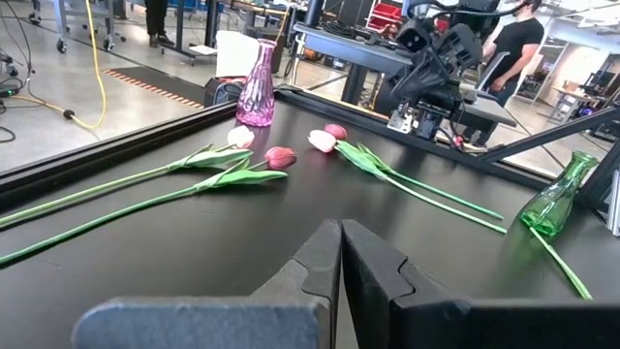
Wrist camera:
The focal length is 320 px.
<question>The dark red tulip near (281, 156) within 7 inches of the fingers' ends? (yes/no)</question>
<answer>no</answer>
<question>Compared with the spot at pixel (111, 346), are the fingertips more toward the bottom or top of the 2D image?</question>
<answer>top</answer>
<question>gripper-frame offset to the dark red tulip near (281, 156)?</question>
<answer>2.2 inches left, then 2.6 inches down, then 12.8 inches forward</answer>
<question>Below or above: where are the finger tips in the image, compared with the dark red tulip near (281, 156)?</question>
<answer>below</answer>
